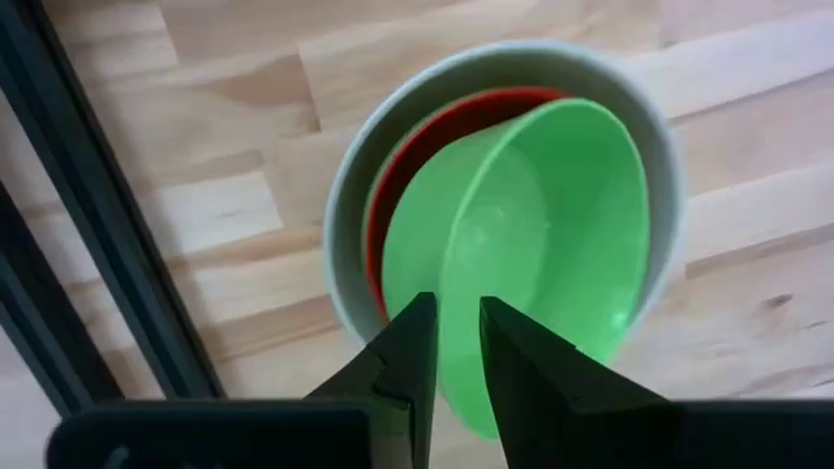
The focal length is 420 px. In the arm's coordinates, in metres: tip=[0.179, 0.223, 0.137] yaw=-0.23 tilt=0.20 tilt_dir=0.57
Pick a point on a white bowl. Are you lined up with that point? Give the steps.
White bowl: at (352, 196)
Spot straight below the gripper: (404, 222)
Offset right in the image ≈ -0.030 m
Offset up in the image ≈ 0.015 m
Image right, in the arm's axes = (cos(yaw), sin(yaw)) = (cos(-0.23), sin(-0.23)) = (0.974, -0.228)
Image up, in the arm's axes = (-sin(yaw), cos(yaw)) = (0.228, 0.974)
Move = offset right × image right + offset up × image up = -0.030 × (0.974, -0.228) + 0.015 × (0.228, 0.974) = (-0.026, 0.021) m
New position = tip + move = (0.179, 0.223) + (-0.026, 0.021) = (0.153, 0.244) m
Length of the move = √((-0.026)² + 0.021²) = 0.033 m
Lined up (within 0.02 m)? 0.033 ≥ 0.02, so no
